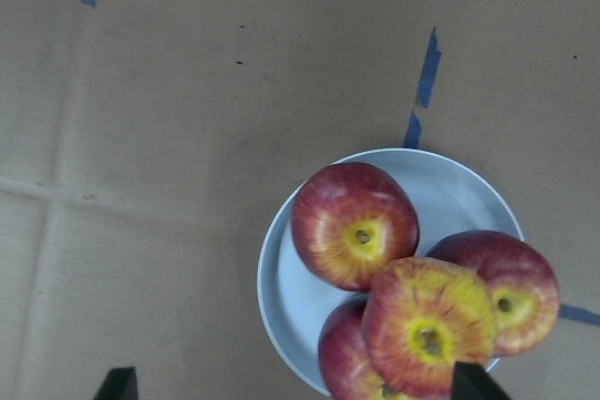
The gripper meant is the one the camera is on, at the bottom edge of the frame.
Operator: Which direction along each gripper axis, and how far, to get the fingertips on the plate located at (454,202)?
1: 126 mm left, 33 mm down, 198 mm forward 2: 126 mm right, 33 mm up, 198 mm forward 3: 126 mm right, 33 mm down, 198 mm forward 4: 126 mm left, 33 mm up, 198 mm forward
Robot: 2
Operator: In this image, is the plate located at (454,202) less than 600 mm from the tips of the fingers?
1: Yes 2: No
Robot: 1
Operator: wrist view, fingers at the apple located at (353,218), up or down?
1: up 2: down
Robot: 1
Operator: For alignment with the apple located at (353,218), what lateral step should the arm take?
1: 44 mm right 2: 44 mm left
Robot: 1
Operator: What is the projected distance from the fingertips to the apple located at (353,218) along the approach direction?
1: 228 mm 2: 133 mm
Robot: 2
